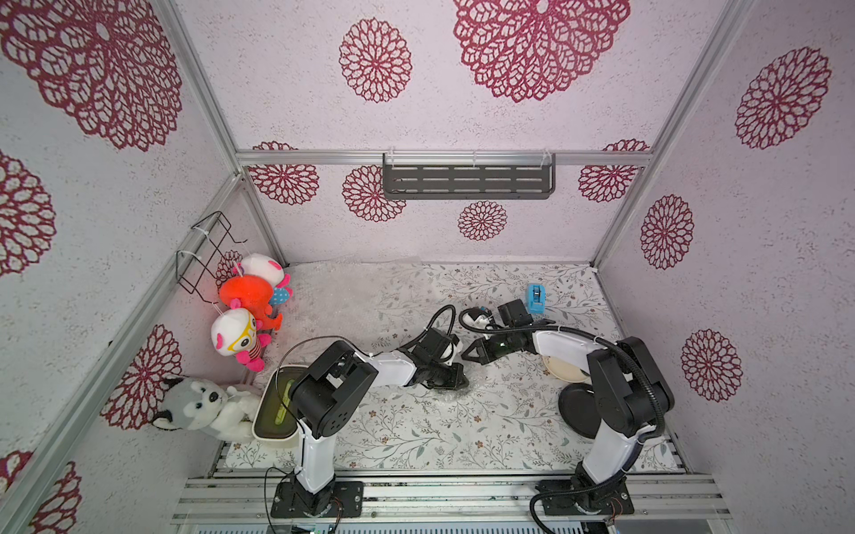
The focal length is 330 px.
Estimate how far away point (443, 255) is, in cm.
126.2
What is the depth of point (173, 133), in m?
0.740
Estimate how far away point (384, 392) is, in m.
0.929
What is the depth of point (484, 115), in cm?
87.6
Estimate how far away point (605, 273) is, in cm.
125.5
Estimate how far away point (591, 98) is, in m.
0.846
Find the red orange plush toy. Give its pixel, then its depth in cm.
(251, 293), 91.2 cm
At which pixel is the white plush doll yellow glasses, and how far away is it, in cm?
(234, 332), 81.4 cm
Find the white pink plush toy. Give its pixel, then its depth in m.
(264, 266), 0.961 m
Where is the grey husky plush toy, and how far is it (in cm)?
(227, 414), 77.2 cm
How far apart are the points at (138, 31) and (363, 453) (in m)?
1.011
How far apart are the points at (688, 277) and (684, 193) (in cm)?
22.1
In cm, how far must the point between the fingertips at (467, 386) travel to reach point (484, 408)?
7.5
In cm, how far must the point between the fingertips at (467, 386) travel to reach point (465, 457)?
18.2
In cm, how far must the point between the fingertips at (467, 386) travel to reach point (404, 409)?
18.4
